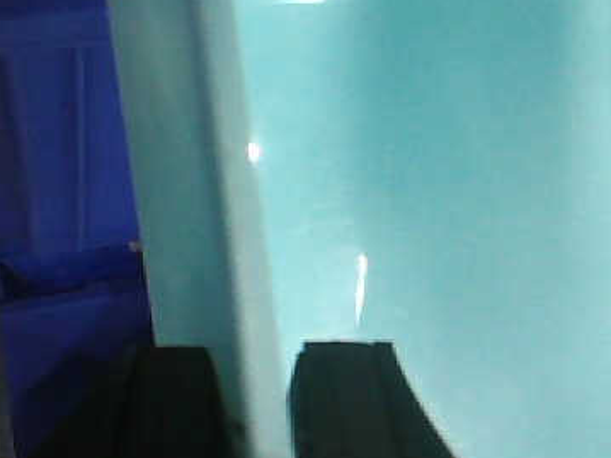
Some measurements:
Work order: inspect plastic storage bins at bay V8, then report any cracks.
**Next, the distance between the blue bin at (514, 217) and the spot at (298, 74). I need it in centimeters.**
7 cm

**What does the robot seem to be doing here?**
It seems to be reaching for the edge of a plastic container, perhaps to grip or move it.

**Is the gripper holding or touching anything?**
Its two fingers are on either side of a pale teal plastic edge, but it isn't clear whether they are touching it.

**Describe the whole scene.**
A smooth, shiny teal plastic surface with a raised edge fills most of the view, and it looks like part of a container. Darker blue plastic items are on the left, and two dark gripper fingers reach in from the bottom. The picture is somewhat blurry.

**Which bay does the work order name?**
Bay V8

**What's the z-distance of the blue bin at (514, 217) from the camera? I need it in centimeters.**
23 cm

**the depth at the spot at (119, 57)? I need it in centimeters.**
18 cm

